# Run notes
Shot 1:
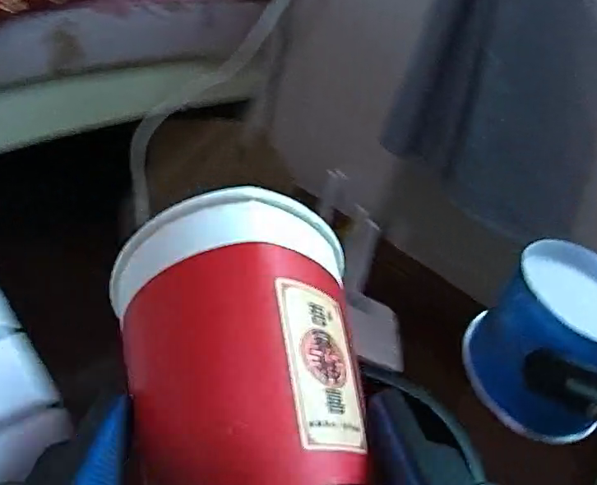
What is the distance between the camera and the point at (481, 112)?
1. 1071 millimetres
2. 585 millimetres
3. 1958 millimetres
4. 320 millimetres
2
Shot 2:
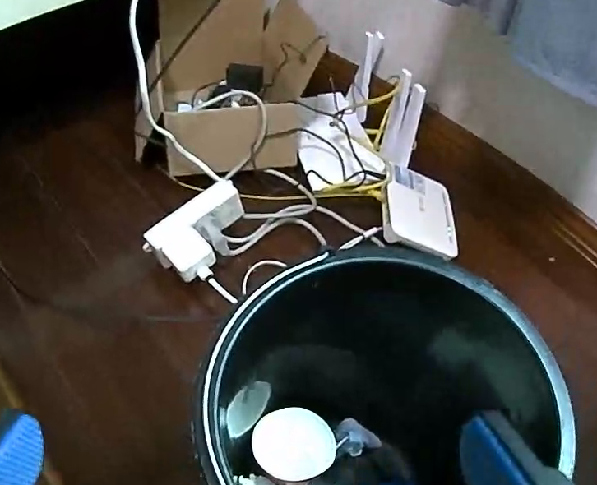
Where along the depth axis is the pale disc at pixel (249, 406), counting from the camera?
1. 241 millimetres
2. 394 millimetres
2
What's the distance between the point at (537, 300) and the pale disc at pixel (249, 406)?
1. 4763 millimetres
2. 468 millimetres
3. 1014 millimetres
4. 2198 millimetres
2
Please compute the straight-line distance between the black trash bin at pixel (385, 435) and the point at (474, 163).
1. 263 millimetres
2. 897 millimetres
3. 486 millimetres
3
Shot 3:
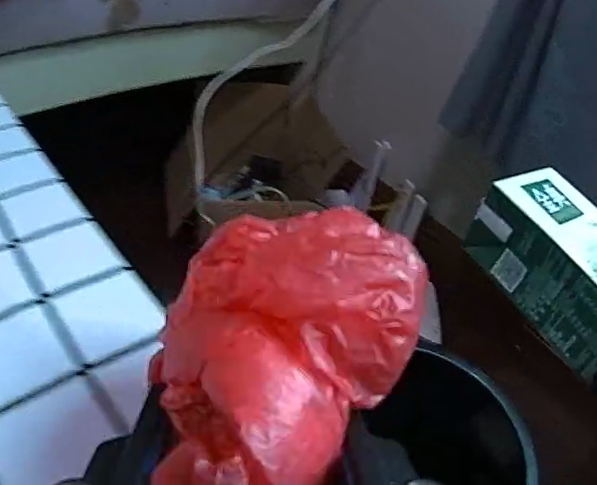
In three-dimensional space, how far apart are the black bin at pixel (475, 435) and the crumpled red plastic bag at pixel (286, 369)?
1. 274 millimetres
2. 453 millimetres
2
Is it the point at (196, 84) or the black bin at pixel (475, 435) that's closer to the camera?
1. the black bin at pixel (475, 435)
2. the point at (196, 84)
1
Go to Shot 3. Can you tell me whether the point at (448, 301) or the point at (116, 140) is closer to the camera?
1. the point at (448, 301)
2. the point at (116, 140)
1
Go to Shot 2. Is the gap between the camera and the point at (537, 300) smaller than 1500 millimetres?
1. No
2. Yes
2
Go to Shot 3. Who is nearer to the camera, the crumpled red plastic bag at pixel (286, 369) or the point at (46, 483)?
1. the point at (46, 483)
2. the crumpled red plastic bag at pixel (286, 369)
2
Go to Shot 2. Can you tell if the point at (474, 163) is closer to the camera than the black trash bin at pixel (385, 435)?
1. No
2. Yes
1
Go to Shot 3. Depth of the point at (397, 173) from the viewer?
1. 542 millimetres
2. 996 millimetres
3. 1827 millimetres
2
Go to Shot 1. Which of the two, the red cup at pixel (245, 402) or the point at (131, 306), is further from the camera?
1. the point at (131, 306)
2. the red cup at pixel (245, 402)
1
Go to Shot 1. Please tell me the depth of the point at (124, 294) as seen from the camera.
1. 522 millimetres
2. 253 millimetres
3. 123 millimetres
3
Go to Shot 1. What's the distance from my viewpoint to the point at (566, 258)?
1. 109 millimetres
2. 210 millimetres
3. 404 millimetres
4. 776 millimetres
2
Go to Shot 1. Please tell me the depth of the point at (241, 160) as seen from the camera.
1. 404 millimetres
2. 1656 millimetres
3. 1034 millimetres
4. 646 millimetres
3
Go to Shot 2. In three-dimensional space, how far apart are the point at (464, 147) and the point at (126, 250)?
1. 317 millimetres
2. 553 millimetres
2
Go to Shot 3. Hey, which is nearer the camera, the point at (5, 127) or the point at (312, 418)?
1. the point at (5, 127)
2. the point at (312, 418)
2
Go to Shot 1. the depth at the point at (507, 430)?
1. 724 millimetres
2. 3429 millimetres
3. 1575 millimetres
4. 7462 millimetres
1
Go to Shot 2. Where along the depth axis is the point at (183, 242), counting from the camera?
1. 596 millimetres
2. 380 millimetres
1
